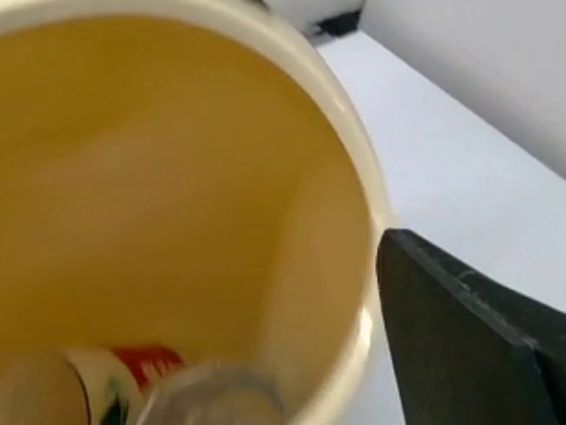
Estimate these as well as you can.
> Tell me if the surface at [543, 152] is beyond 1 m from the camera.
no
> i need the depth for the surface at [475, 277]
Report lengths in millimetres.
Somewhere near 119 mm.
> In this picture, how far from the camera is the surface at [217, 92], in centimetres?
Looks like 20.2 cm.
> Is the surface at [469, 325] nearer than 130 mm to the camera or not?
yes
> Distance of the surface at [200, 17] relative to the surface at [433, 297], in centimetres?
9.8 cm or so.
